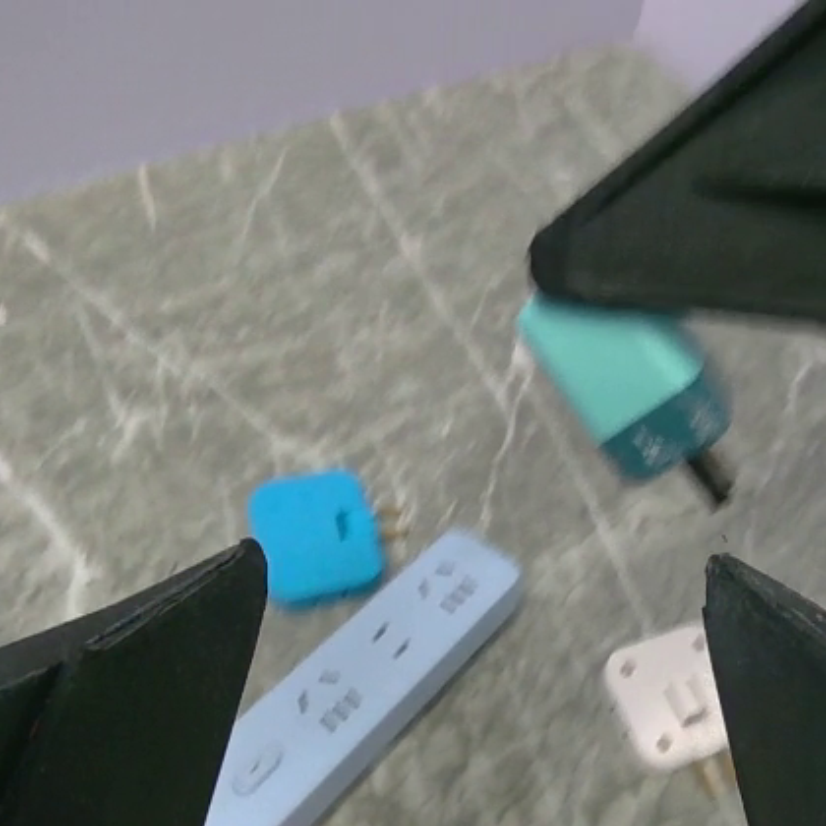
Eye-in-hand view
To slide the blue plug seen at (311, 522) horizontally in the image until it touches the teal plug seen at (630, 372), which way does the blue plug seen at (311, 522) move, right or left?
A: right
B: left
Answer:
A
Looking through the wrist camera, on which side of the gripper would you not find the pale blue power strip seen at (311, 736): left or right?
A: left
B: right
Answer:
B
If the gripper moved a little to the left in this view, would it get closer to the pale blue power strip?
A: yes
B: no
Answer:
A
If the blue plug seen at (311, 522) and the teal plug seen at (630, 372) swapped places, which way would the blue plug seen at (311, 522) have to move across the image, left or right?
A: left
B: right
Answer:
B
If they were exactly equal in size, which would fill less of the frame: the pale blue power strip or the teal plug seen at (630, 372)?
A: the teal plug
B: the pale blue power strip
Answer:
B
